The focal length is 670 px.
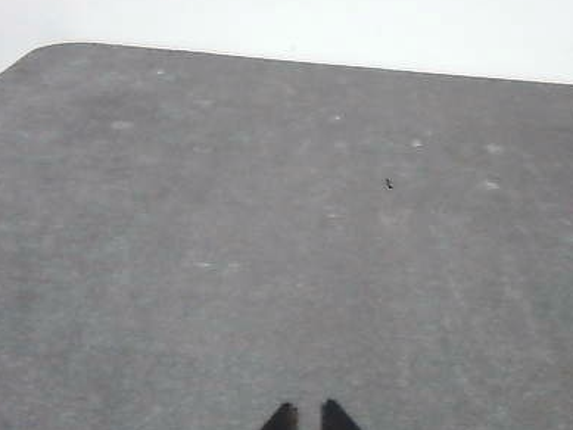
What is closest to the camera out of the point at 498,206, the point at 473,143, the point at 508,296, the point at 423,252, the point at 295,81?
the point at 508,296

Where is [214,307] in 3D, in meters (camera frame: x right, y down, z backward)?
(-0.037, 0.047, -0.341)

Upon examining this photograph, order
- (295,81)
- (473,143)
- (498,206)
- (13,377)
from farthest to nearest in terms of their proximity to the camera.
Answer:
(295,81) → (473,143) → (498,206) → (13,377)

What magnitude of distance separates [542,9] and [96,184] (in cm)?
48.6

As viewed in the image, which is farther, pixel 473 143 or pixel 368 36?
pixel 368 36

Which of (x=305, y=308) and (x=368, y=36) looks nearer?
(x=305, y=308)

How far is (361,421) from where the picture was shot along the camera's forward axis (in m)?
0.277

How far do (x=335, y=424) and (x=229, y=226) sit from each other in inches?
12.13

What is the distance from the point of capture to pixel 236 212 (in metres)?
0.428

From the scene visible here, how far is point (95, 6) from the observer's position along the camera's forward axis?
0.700 meters

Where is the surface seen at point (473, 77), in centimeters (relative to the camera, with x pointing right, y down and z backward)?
(19.9, -14.6, -71.6)

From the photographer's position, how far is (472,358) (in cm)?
31.7

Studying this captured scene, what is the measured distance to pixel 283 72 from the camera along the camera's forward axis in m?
0.689

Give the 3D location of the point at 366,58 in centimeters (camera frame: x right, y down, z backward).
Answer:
(8.4, -16.4, -71.4)

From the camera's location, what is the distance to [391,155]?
0.525 m

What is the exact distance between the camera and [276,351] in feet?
1.028

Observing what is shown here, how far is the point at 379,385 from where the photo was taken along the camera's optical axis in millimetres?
297

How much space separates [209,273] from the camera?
36.8 cm

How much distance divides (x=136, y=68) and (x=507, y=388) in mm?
495

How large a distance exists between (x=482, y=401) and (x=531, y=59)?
51.1 cm

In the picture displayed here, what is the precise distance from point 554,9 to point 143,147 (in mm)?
443

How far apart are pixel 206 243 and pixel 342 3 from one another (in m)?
0.388

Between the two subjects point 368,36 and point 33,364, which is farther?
point 368,36
